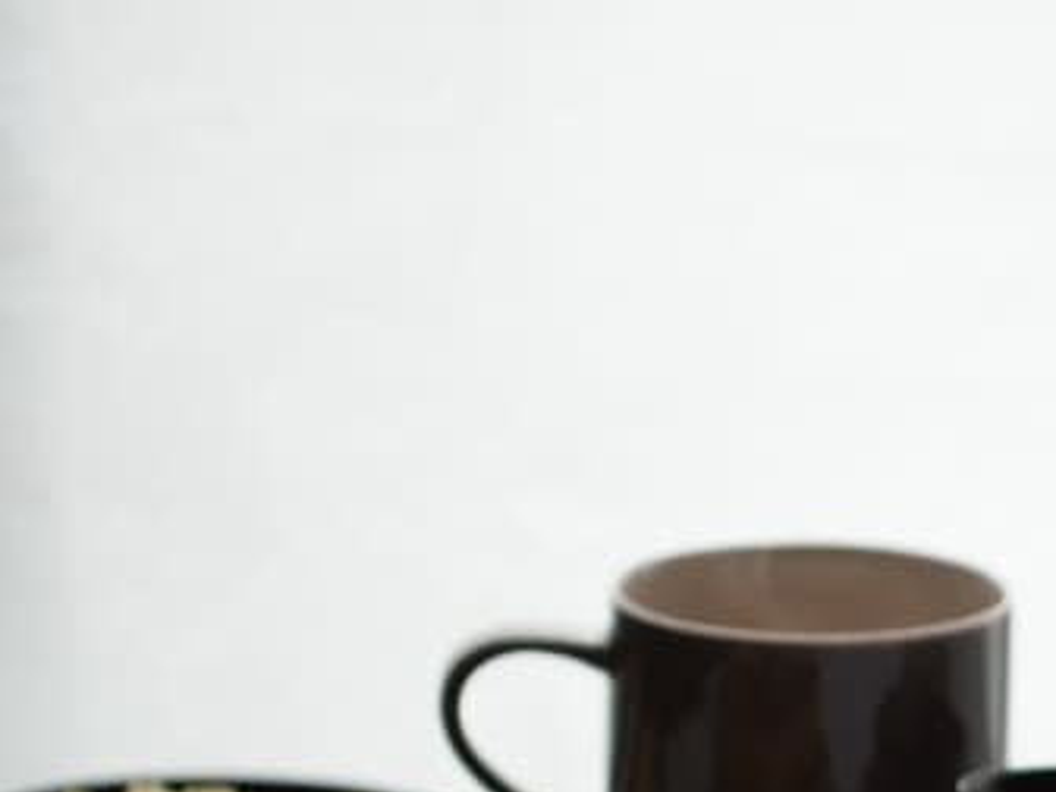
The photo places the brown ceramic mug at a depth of 1.3 m.
